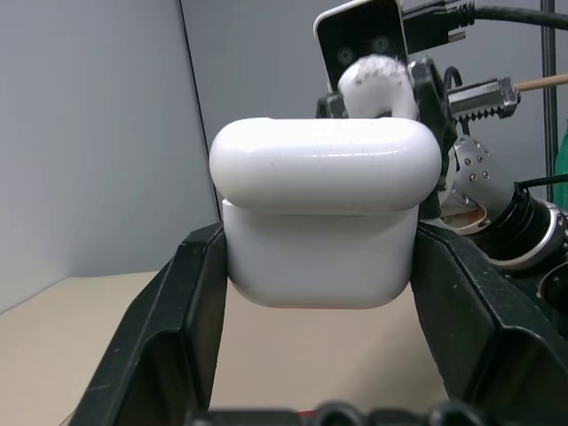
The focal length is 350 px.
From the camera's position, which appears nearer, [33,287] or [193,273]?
[193,273]

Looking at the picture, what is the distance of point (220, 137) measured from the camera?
0.078 meters

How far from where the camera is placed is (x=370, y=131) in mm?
74

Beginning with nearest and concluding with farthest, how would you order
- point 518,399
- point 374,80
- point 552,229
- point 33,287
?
point 518,399, point 374,80, point 552,229, point 33,287

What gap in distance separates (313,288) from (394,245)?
2.3cm

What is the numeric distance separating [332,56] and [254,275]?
13.1cm

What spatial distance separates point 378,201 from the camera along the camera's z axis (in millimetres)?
75

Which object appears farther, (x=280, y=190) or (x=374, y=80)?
(x=374, y=80)

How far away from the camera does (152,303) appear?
0.210 feet

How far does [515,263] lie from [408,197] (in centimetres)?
25.5

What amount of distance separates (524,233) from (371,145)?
25.2 cm

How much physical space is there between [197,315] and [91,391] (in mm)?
20

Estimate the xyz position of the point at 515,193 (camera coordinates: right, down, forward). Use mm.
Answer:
(173, -15, 258)

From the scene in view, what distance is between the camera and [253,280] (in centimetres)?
9.1

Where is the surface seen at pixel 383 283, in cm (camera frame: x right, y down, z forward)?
(2.5, 1.7, 8.7)

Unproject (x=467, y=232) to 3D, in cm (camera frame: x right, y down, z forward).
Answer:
(14.3, 1.5, 26.9)

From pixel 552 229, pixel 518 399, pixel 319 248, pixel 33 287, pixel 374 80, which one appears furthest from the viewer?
pixel 33 287

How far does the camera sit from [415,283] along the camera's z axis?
0.090 m

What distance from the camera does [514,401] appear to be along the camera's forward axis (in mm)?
61

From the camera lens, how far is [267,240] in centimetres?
8.7

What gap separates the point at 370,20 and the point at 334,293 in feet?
0.456

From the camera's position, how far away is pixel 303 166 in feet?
0.239

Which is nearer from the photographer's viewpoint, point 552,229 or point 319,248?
point 319,248
